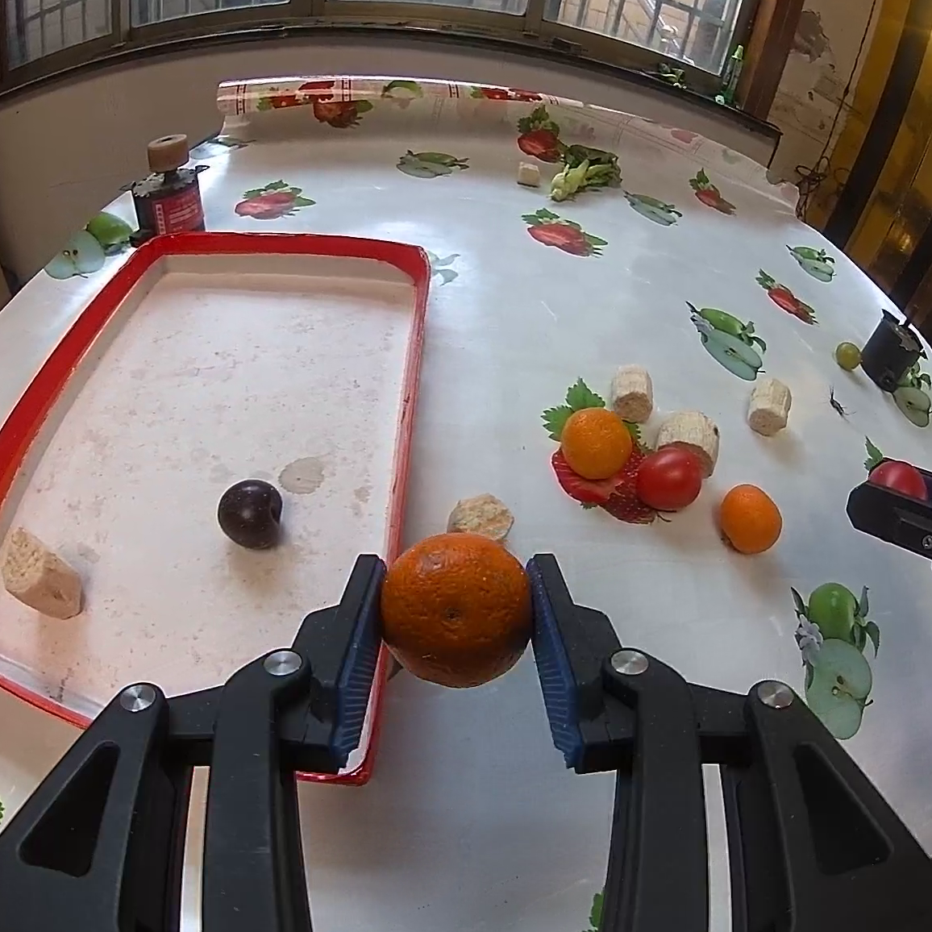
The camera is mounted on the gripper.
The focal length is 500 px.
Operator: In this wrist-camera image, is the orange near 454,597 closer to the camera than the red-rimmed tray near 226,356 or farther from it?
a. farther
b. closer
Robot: b
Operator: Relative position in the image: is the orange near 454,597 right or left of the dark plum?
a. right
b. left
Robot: a
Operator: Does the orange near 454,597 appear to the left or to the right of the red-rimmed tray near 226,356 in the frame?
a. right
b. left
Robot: a
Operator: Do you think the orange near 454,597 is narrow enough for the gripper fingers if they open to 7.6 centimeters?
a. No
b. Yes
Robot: b
